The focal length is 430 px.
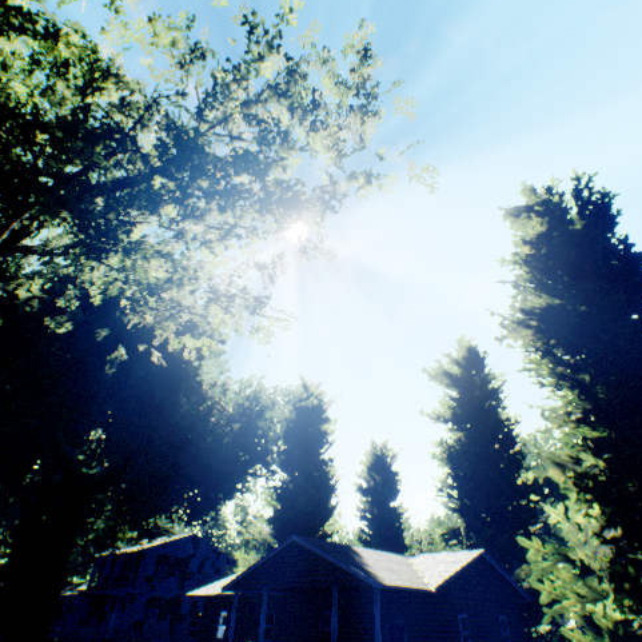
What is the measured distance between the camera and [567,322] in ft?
38.4

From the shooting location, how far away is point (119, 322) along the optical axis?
31.2 m

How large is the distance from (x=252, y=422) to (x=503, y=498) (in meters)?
20.3

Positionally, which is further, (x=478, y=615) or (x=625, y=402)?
(x=478, y=615)

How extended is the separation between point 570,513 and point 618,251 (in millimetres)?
6897

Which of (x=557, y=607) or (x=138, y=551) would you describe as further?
(x=138, y=551)

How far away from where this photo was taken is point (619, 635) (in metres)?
7.87

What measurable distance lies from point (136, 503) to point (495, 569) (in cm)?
2677

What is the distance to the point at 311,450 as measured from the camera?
37.2 metres

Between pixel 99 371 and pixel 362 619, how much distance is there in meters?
23.3

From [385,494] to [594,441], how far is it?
3458 centimetres

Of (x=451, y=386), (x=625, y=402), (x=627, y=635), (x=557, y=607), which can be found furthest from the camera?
(x=451, y=386)

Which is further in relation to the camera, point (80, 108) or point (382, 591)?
point (382, 591)

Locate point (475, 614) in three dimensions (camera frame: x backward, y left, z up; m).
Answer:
(-25.31, -8.79, -16.35)

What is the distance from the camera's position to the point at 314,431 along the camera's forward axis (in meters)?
37.1

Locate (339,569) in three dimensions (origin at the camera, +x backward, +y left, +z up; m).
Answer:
(-21.99, -0.97, -11.93)

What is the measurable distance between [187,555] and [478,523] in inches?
1240

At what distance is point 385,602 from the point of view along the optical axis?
81.9 feet

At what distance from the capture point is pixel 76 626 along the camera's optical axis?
1891 inches

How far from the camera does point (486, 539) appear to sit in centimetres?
3187

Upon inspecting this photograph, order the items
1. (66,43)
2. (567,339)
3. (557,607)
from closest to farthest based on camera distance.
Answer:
(66,43) < (557,607) < (567,339)

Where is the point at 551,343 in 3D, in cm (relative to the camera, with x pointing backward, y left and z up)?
(-1292, -711, -64)

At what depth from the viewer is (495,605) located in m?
27.2
